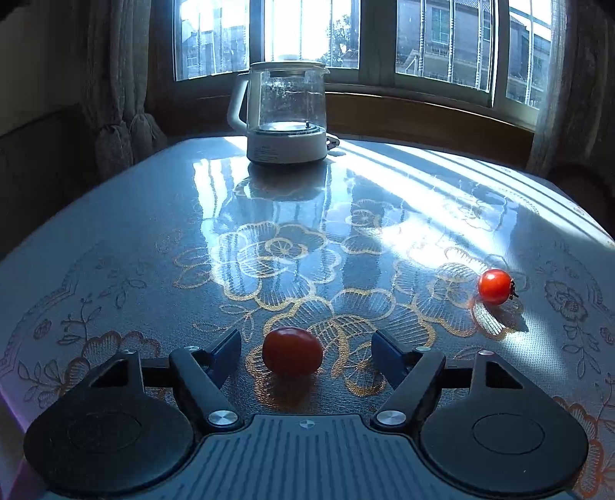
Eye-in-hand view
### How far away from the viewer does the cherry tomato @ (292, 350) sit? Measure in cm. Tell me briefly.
Around 13.4 centimetres.

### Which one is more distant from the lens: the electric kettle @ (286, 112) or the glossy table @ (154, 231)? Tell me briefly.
The electric kettle is deeper.

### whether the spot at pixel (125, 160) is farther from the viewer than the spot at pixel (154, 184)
yes

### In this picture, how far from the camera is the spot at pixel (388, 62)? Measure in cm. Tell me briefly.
The camera is 80.9 centimetres from the spot at pixel (388, 62).

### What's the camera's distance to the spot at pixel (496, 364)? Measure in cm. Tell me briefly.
The camera is 7.9 centimetres from the spot at pixel (496, 364).

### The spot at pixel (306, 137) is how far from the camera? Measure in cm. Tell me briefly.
Its depth is about 38.1 centimetres.

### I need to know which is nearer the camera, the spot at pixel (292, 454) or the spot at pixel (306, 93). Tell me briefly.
The spot at pixel (292, 454) is nearer.

